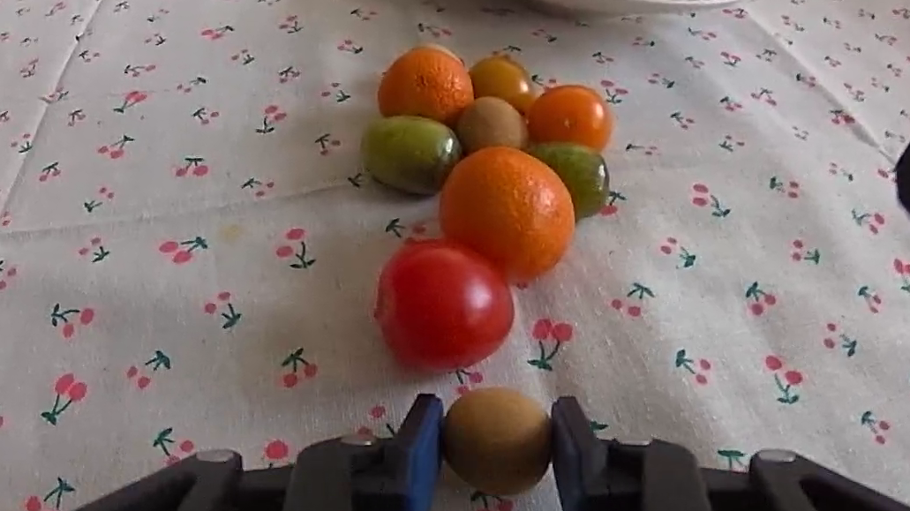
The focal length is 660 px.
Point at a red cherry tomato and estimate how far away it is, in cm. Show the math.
Position in the image: (445, 310)
Endpoints: (375, 305), (514, 305)
Size in pixels = 514 - 375 = 139 px
Real size: about 3.9 cm
Depth = focal length * real size / size in pixels = 660 * 3.9 / 139 = 18.5 cm
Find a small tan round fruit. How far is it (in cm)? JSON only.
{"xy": [494, 429], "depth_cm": 13.3}
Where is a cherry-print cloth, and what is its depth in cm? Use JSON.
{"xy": [97, 238], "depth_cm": 21.2}
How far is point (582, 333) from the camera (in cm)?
20.2
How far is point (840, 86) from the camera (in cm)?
33.5
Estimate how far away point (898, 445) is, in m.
0.177
